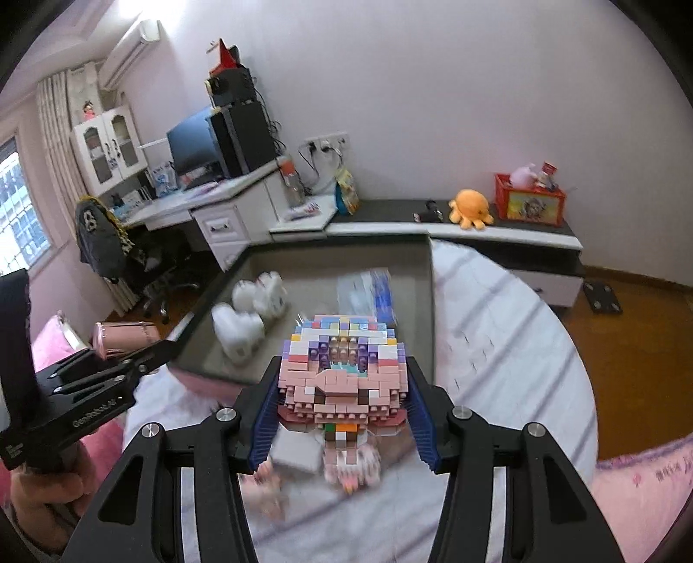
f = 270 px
Q: What depth does the camera see the spot at pixel (323, 224) at? Measure in centimetres. No need to be exact.
A: Looking through the camera, the spot at pixel (323, 224) is about 120cm away.
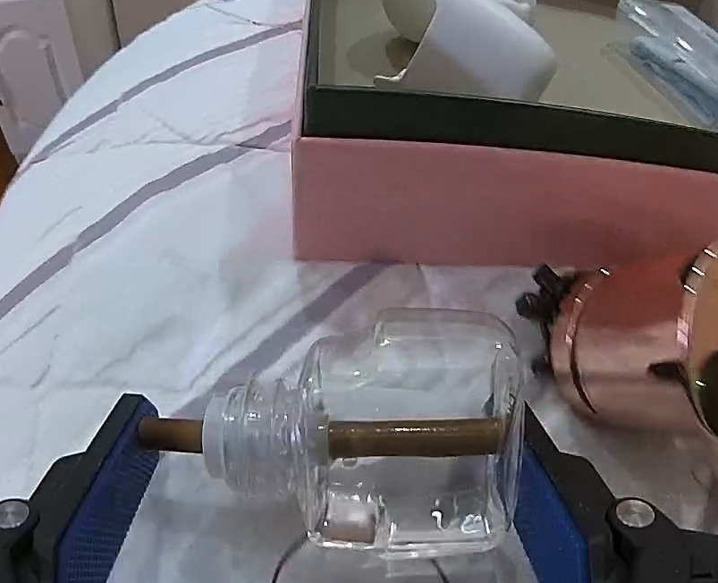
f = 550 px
Q: What depth does the camera see the spot at pixel (194, 558) at? Measure in centimetres. No need to be exact.
A: Looking through the camera, the spot at pixel (194, 558) is about 11cm away.
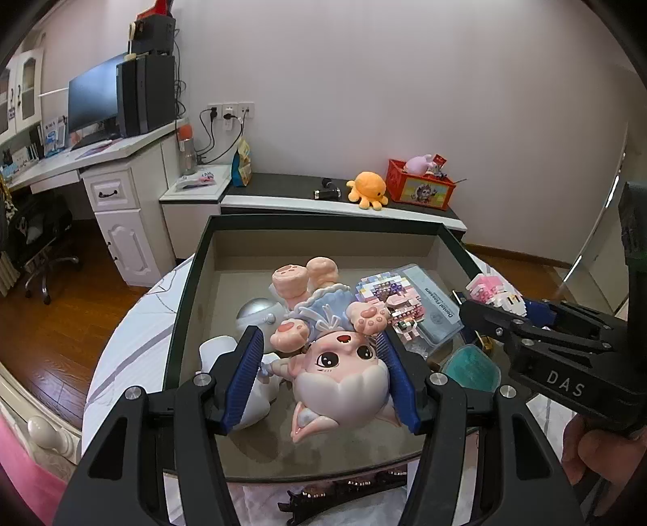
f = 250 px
Q: What depth does the camera see the spot at pixel (117, 270) at? Measure in centimetres. No need to be exact.
A: Looking through the camera, the spot at pixel (117, 270) is about 112cm away.
